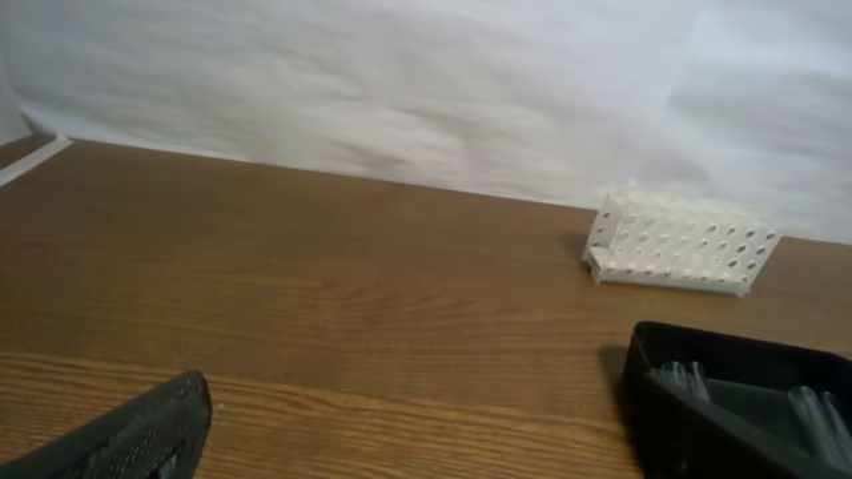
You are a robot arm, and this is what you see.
Calculate the end-effector-frame translation, excluding approach, that aligns the gripper with the tubes at [808, 407]. Report lengths in mm. No need to be exact. Don't use digits.
Right by three hundred five millimetres and down by one hundred ninety-four millimetres
How far ahead of the fingertips is the tubes at [808, 407], measured along the gripper's pointing direction? Report lengths in mm. No need to be exact. Don't use digits.
One hundred eighty-three millimetres
